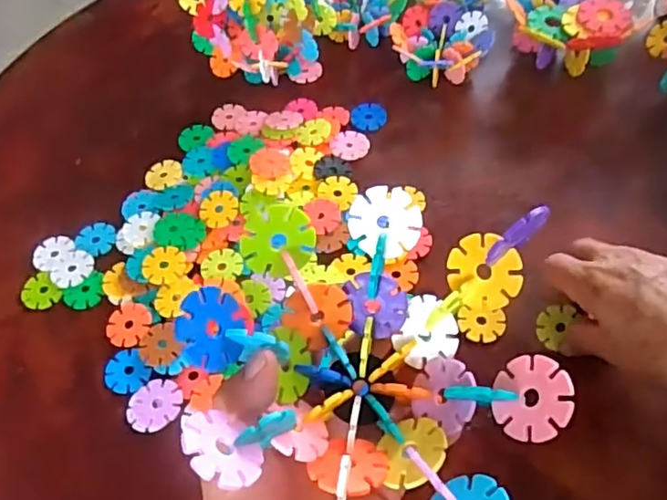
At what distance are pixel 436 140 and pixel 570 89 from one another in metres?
0.14

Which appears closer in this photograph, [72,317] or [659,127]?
[72,317]

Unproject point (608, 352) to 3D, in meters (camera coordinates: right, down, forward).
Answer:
(0.153, 0.057, 0.331)

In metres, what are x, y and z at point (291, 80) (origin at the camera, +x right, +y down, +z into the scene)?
(-0.039, -0.159, 0.558)

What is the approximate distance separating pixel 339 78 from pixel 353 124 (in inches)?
2.63

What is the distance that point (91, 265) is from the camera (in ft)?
1.49

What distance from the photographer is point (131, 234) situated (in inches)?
18.24

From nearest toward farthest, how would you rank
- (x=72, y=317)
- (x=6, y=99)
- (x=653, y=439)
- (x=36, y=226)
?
(x=653, y=439) → (x=72, y=317) → (x=36, y=226) → (x=6, y=99)

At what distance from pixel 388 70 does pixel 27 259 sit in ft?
1.15

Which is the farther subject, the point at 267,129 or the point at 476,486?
the point at 267,129

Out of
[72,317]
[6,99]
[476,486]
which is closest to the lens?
[476,486]

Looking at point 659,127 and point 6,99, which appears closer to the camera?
point 659,127

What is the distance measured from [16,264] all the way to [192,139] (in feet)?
0.57

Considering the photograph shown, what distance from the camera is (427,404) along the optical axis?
0.26m

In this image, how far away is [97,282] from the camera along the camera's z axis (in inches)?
17.53

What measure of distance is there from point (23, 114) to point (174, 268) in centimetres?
24.1

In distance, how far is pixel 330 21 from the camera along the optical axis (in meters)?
0.54

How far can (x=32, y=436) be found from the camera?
1.255 ft

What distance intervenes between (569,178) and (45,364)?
0.42 m

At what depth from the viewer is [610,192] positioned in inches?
18.33

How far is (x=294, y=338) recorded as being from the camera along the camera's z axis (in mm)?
265

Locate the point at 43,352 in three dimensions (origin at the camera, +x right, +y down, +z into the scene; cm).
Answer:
(-20.4, 7.2, 42.1)

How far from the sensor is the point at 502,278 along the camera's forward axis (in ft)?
0.81
